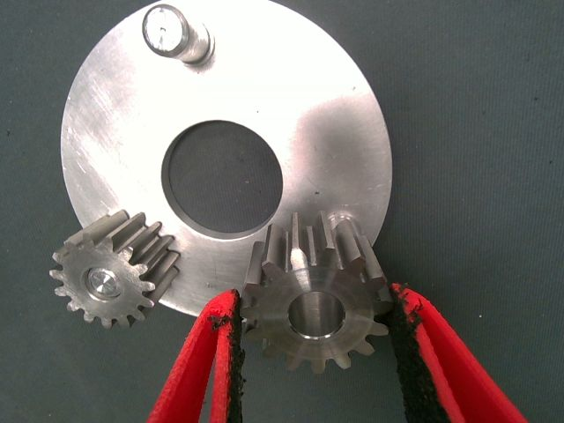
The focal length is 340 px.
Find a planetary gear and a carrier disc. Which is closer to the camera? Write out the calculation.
Planetary gear: pixel (316, 307), depth ≈ 9.3 cm
Carrier disc: pixel (264, 97), depth ≈ 12.5 cm
Comparison: 9.3 < 12.5
Closer: planetary gear
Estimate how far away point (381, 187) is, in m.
0.134
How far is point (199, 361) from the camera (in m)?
0.073
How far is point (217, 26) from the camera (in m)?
0.117
